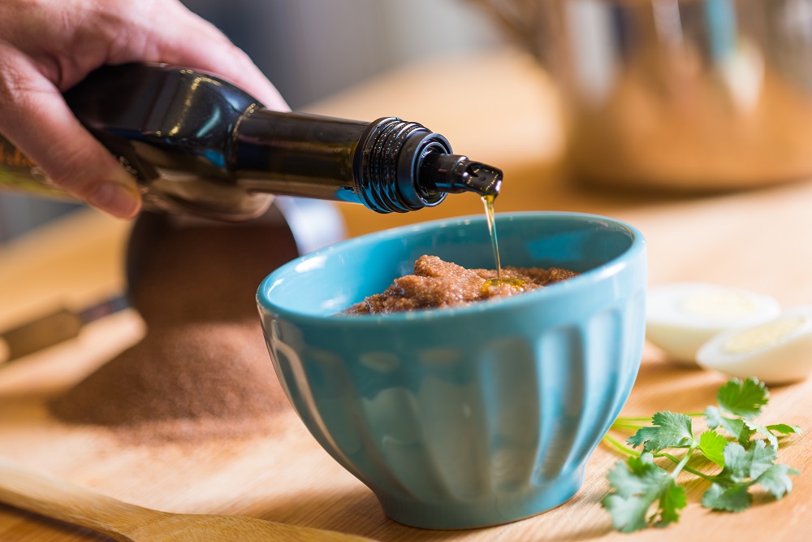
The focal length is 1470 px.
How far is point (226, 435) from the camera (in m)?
0.599
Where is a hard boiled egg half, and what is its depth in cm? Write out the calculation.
Pixel: (701, 315)
Opposite edges: (645, 325), (777, 301)
Apparent size = sqrt((777 - 645)**2 + (325 - 301)**2) = 134 px
Real size ~ 5.4 cm
Distance from the camera = focal length * real size / apparent size = 1470 * 5.4 / 134 = 59.2 cm
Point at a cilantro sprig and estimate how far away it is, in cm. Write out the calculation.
Pixel: (713, 444)
Opposite edges: (601, 501), (797, 427)
Apparent size = sqrt((797 - 601)**2 + (501 - 427)**2) = 210 px
Real size ~ 6.7 cm
Distance from the camera = focal length * real size / apparent size = 1470 * 6.7 / 210 = 46.9 cm
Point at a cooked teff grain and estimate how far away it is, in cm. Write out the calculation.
Pixel: (453, 287)
Opposite edges: (344, 313), (575, 272)
Apparent size = sqrt((575 - 344)**2 + (313 - 272)**2) = 235 px
Real size ~ 7.6 cm
Distance from the camera = focal length * real size / apparent size = 1470 * 7.6 / 235 = 47.5 cm
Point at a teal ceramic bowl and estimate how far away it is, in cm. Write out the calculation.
Pixel: (465, 366)
Opposite edges: (287, 388), (641, 340)
Apparent size = sqrt((641 - 287)**2 + (388 - 340)**2) = 357 px
Real size ~ 11.1 cm
Distance from the camera = focal length * real size / apparent size = 1470 * 11.1 / 357 = 45.7 cm
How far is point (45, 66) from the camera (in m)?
0.577
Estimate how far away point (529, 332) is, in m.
0.436
